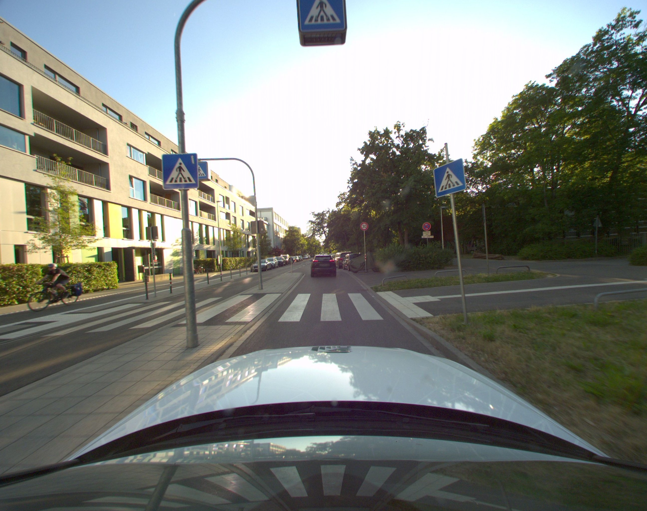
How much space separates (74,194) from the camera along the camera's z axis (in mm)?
14391

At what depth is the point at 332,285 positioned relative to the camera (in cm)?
1215

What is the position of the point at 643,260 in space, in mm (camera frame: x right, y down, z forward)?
(15066, 293, 11555)

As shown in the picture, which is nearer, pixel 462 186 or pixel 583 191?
pixel 462 186

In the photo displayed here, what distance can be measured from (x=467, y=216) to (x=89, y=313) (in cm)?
3426

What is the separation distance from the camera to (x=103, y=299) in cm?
1117

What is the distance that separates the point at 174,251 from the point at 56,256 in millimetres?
12002

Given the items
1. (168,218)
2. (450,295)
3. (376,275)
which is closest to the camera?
(450,295)

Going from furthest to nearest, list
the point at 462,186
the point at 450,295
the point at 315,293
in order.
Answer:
the point at 315,293
the point at 450,295
the point at 462,186

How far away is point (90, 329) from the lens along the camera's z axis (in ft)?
19.8

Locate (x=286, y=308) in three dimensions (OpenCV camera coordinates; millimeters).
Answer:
(-1208, 1566, 7108)

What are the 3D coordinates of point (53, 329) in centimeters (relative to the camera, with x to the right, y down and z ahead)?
(-711, 194, 627)

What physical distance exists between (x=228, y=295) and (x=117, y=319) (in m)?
3.69

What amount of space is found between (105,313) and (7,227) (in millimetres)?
12267

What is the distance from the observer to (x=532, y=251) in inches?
721

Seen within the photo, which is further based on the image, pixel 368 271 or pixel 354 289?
pixel 368 271

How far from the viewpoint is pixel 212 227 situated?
126 ft

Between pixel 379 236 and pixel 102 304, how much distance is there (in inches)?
952

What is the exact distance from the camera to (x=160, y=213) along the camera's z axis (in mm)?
26036

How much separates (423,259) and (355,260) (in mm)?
4906

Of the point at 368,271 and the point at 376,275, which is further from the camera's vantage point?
the point at 368,271

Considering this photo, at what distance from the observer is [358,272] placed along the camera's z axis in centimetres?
1882

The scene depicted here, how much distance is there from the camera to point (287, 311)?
22.3ft
